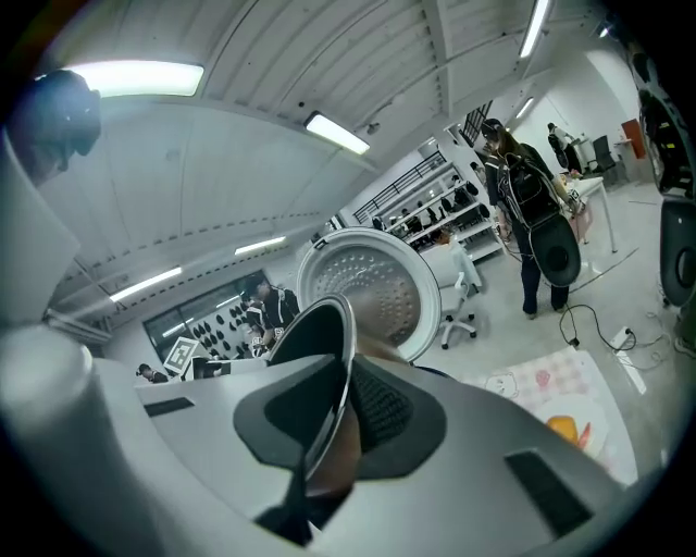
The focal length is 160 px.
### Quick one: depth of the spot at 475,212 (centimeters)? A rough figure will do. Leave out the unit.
238

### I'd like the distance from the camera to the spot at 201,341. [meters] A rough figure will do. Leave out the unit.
3.07

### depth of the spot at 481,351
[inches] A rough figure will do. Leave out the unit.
44

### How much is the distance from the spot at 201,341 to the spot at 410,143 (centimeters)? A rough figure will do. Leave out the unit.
645

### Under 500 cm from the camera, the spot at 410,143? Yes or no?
yes

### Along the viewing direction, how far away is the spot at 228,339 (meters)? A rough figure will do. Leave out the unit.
3.51

